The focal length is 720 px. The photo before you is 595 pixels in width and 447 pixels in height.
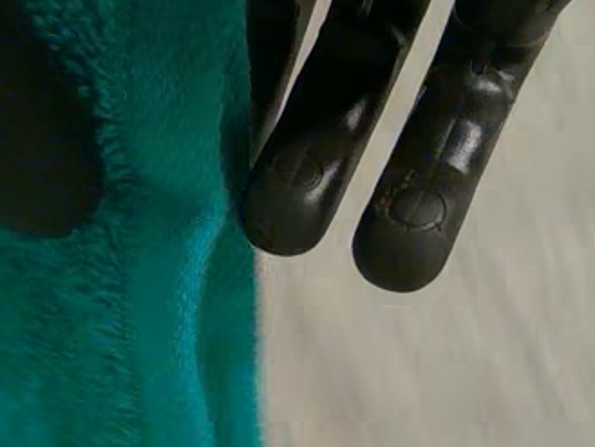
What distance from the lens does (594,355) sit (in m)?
0.546

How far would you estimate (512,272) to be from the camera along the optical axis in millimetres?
551

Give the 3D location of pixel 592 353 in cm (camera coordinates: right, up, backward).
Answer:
(20.9, -9.5, -54.6)

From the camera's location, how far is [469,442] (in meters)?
0.555

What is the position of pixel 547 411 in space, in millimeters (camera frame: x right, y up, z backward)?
(181, -139, -549)

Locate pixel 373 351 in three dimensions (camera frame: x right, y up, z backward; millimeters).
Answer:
(57, -99, -561)

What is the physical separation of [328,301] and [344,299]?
0.041 feet

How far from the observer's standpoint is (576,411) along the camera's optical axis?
21.55 inches

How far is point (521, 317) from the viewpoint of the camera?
55.1 cm

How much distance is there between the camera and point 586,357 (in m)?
0.546

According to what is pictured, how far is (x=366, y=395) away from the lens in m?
0.562

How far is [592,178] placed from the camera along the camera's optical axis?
0.545 meters

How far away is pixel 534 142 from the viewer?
0.548 metres

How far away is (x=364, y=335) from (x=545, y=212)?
0.515 ft
